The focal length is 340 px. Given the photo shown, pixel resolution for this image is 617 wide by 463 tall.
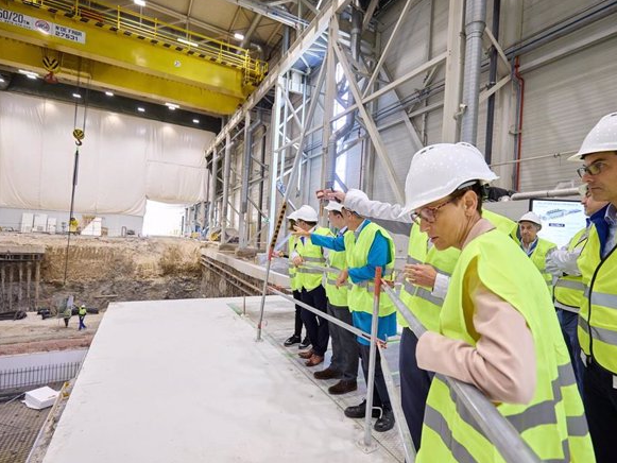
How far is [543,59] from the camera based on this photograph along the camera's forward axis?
487 cm

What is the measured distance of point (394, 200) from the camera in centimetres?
804

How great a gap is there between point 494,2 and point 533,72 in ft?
4.70

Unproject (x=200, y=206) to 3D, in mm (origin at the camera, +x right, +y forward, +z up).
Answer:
(-7347, 23722, 1704)

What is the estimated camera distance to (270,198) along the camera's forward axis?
9581mm

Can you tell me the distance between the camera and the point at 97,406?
2.77 metres

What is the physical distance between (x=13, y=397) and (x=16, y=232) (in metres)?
13.4

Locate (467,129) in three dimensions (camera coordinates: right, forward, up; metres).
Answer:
(1.91, 3.94, 1.22)

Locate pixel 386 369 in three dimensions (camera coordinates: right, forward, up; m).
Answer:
(0.45, 1.93, -0.80)

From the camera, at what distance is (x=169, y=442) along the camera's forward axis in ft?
7.72

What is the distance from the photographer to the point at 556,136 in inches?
186

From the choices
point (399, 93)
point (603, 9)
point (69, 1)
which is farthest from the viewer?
point (69, 1)

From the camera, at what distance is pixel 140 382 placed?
3.19 m

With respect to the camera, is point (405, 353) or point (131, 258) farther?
point (131, 258)

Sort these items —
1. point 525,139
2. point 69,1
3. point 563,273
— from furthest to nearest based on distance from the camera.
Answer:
point 69,1 > point 525,139 > point 563,273

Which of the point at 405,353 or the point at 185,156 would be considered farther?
the point at 185,156

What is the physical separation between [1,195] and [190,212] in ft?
35.2

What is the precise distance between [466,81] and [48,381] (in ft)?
29.9

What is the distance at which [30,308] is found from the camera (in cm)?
1234

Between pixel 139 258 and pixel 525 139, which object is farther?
pixel 139 258

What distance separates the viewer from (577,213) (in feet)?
13.1

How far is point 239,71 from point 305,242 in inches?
403

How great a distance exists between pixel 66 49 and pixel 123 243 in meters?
6.87
